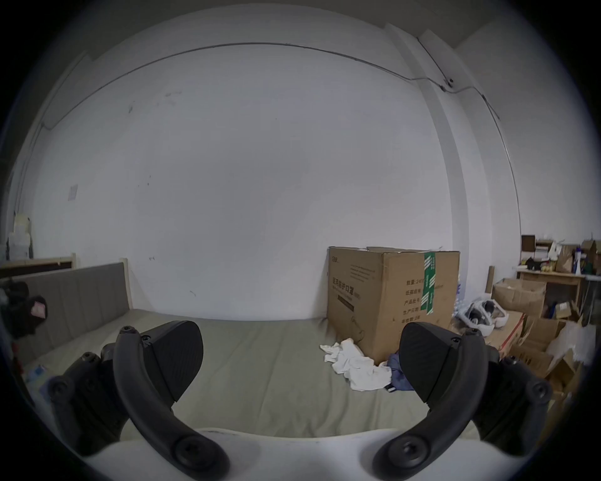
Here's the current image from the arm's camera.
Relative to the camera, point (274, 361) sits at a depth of 65cm.
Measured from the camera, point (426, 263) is 62cm away.
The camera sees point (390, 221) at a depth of 129cm.
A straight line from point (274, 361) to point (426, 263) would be 77cm long.
